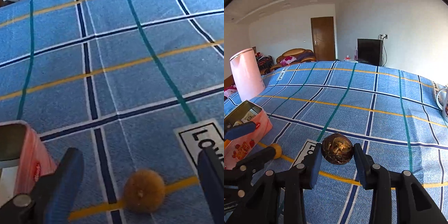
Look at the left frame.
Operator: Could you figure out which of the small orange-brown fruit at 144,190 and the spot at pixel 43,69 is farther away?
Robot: The spot at pixel 43,69
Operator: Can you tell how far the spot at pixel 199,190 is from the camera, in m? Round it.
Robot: About 0.15 m
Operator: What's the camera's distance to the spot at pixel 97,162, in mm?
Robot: About 180 mm
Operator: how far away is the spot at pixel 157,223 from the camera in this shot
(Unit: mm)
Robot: About 135 mm
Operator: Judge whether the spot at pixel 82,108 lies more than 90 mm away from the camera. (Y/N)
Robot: Y
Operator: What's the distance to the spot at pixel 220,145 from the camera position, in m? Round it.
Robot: About 0.17 m
